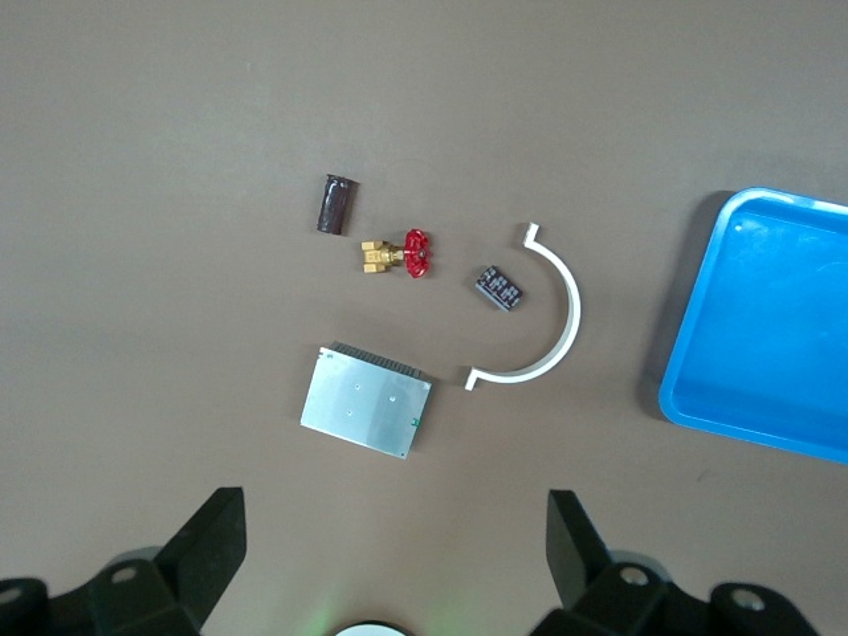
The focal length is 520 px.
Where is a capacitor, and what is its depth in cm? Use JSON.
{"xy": [338, 204], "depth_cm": 55.5}
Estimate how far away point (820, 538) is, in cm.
62.0
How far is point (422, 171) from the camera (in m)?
0.563
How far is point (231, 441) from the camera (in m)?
0.645
